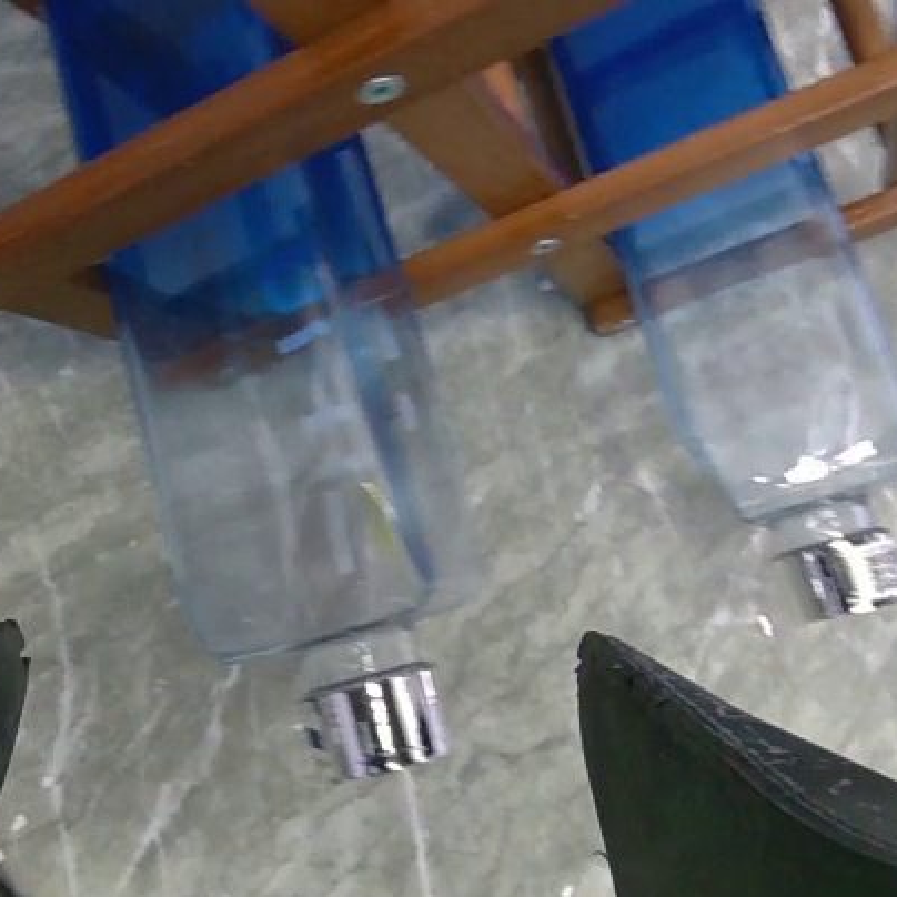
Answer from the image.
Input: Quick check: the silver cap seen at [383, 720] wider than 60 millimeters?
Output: No.
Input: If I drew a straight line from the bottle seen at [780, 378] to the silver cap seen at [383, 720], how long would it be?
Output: 152 millimeters.
